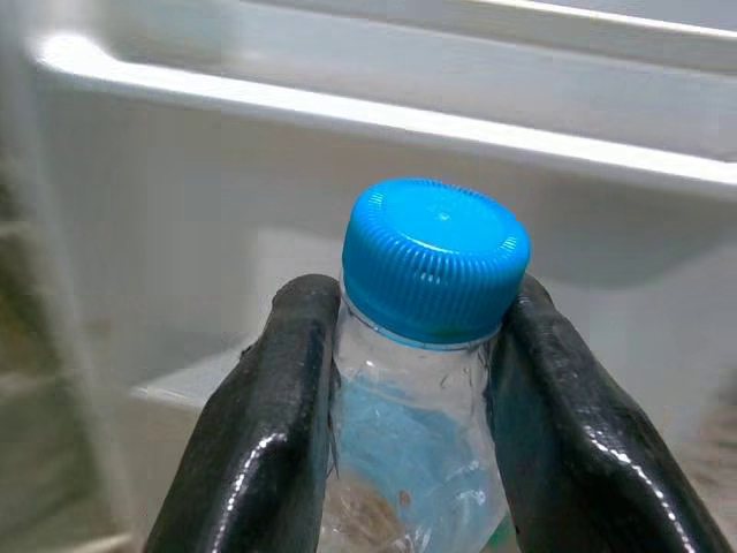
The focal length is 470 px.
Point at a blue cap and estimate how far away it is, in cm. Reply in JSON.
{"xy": [437, 259], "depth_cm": 6.9}
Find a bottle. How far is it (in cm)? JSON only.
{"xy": [408, 438], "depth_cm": 9.1}
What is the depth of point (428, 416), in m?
0.086
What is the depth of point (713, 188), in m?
0.184
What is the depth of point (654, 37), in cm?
15.8
